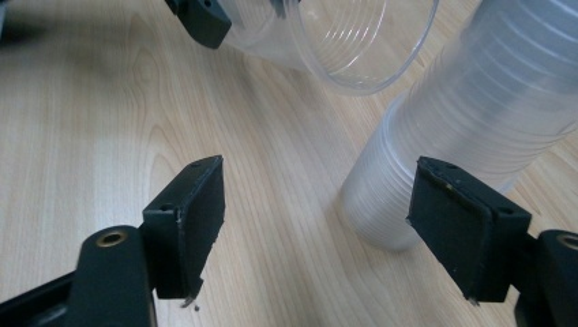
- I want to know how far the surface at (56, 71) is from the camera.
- 26.2 centimeters.
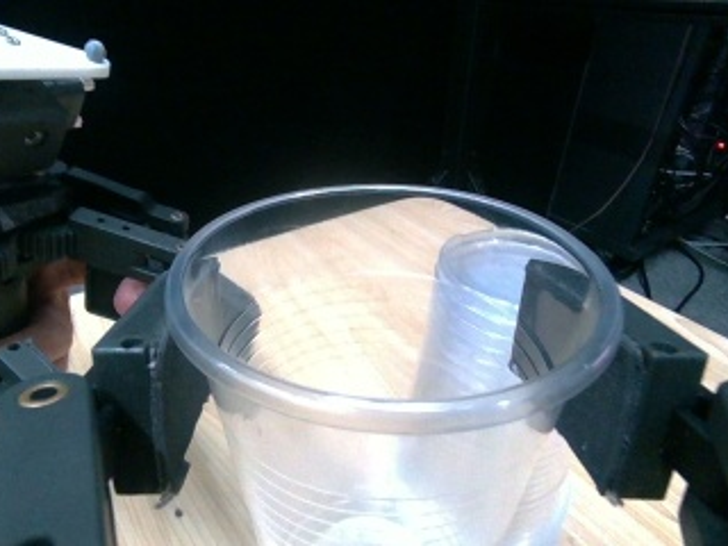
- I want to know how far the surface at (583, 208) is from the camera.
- 138.1 centimeters.
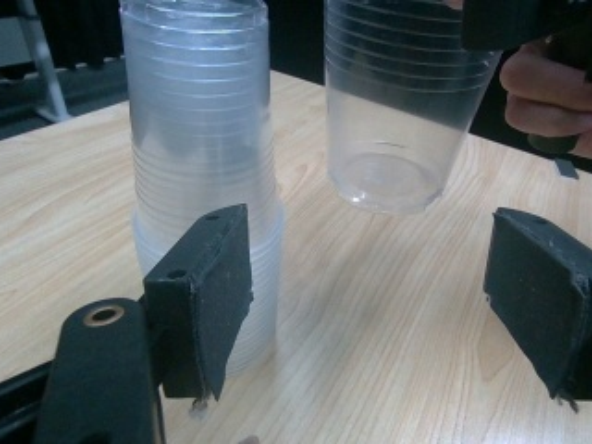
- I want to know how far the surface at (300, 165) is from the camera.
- 42.5 centimeters.
